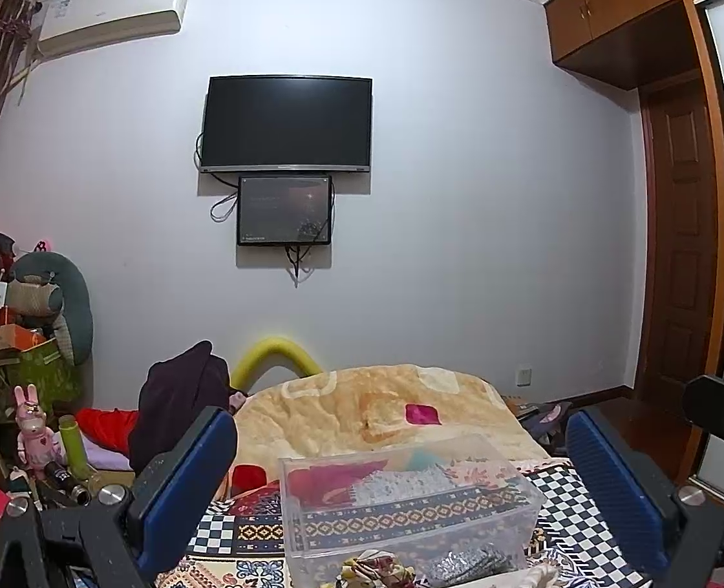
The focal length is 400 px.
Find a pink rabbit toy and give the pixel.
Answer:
(37,436)

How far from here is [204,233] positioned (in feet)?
5.353

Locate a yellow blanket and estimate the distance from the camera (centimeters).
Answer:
[375, 409], 95.2 centimeters

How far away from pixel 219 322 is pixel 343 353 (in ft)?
1.909

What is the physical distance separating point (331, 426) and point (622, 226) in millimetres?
2145

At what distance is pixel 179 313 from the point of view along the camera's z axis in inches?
64.74

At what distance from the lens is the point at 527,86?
1824 millimetres

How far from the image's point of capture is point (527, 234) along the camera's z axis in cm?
191.0

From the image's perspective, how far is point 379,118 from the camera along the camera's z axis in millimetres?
1710

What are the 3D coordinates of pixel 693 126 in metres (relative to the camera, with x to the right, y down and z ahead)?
(1.834, -0.970, 1.504)

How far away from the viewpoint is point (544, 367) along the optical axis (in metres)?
2.038

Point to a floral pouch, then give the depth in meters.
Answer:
[367,577], 0.271 meters

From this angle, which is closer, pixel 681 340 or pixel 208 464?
pixel 208 464

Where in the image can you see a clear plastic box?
(408,500)

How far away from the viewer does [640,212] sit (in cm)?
202.7

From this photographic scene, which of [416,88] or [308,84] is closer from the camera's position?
[308,84]

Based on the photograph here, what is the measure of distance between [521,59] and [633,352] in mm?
1948

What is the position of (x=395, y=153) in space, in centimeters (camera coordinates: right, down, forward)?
(14.4, -64.5, 174.2)

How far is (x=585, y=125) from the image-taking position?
75.59 inches

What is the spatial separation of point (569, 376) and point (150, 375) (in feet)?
7.030

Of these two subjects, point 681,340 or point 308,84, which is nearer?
point 308,84
